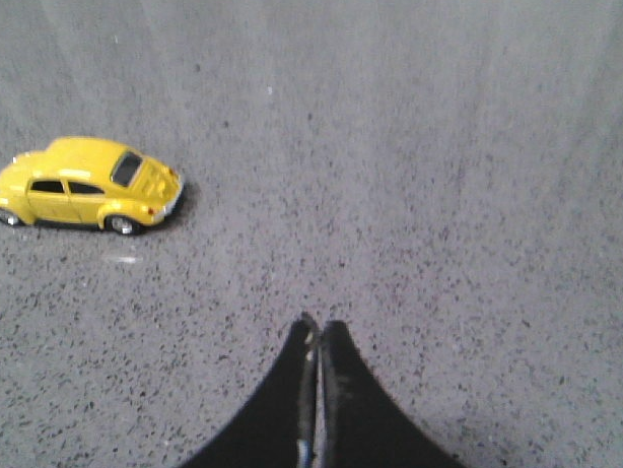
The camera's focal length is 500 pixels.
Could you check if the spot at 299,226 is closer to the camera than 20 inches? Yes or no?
yes
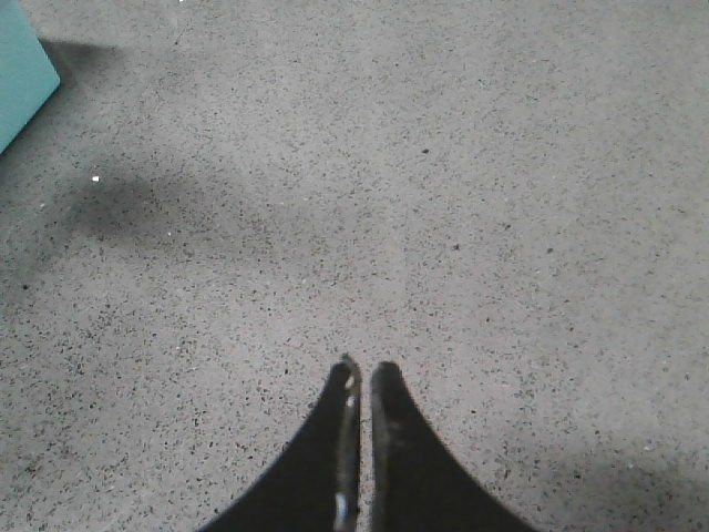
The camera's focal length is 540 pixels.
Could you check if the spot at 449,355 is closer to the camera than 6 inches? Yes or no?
no
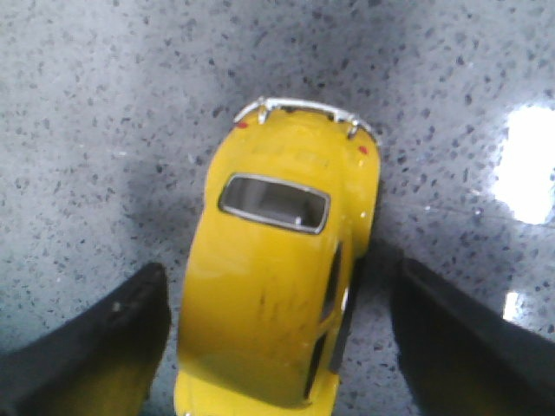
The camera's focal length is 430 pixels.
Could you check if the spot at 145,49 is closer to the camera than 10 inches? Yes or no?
yes
